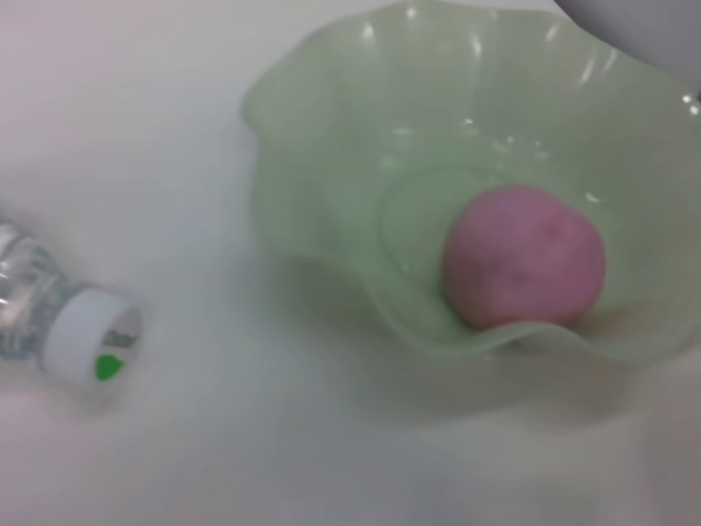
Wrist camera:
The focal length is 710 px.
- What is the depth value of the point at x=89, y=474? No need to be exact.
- 24 cm.
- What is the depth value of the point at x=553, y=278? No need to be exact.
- 26 cm.
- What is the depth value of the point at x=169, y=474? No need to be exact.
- 25 cm.
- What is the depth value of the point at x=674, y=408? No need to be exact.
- 29 cm.
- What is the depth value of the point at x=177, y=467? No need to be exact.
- 25 cm.
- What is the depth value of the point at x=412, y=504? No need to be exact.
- 25 cm.
